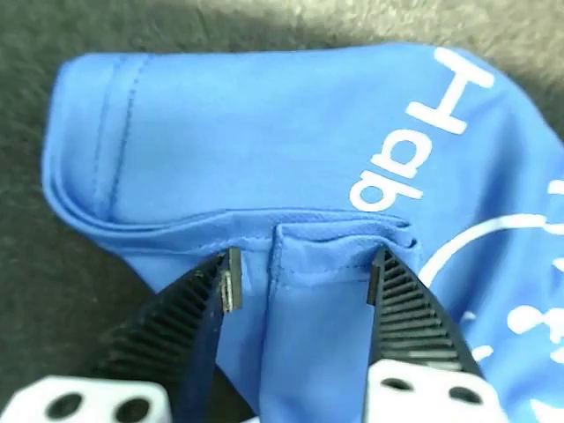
1. Checking: how far is the point at (132, 357) from my camera right now? Roughly is fine.
roughly 3 in
2. what's the real distance the point at (468, 373) to the point at (159, 194)
Roughly is fine.
roughly 4 in
3. The point at (468, 373) is how far from the camera? Roughly is fine.
roughly 3 in
4. Tell me the distance between the camera and the point at (289, 212). Roughly is fine.
roughly 5 in
5. Distance from the point at (429, 208) to the point at (289, 212)? Roughly is fine.
roughly 2 in
6. In three-dimensional space, how far apart are the point at (244, 79) and the point at (195, 143)? Roughly is fine.
roughly 1 in
7. What's the camera's distance to the point at (429, 208)? Roughly is fine.
roughly 5 in
8. How far from the camera would you say the point at (195, 143) is? Roughly is fine.
roughly 5 in
